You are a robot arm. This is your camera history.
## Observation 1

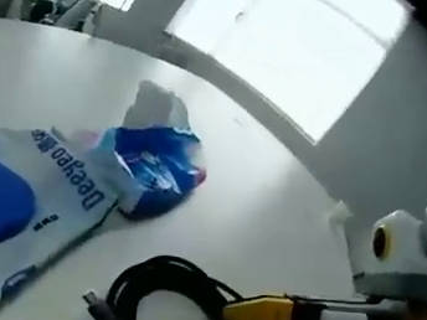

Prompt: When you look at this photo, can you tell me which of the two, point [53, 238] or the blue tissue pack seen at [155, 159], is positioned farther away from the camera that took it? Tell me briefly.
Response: The blue tissue pack seen at [155, 159] is further away.

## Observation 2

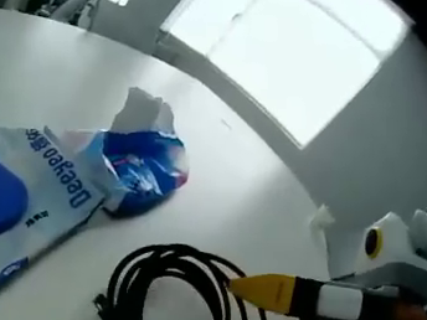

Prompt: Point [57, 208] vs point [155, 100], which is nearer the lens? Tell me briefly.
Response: Pretty sure it's point [57, 208].

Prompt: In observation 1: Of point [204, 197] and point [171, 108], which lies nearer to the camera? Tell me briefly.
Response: Point [171, 108], by the look of it.

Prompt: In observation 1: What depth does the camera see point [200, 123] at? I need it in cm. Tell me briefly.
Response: It's 51.3 centimetres away.

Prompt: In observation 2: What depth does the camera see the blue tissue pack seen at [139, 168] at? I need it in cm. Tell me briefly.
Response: About 23.9 centimetres from the camera.

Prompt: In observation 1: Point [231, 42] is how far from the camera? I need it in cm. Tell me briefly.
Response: That's 233.5 centimetres.

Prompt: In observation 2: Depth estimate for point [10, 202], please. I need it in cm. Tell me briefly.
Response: Close to 13.0 centimetres.

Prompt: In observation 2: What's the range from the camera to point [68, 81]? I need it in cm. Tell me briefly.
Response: I'd estimate 34.7 centimetres.

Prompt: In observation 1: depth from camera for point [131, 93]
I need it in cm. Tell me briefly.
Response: Point [131, 93] sits about 43.5 centimetres away.

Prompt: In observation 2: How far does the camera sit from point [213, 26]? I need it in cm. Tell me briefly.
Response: It's 238.3 centimetres away.

